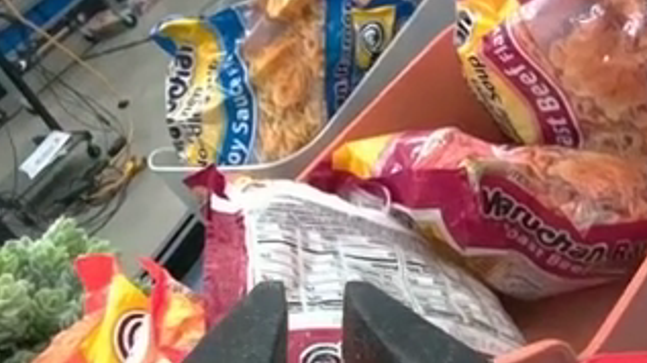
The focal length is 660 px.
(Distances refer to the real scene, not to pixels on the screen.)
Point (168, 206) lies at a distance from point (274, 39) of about 2237 mm.
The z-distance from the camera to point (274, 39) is 337 mm.
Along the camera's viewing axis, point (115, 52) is 4720 mm out.
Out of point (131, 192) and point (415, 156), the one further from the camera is point (131, 192).
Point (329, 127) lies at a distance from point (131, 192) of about 2557 mm.
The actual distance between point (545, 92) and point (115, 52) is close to 4816 mm.
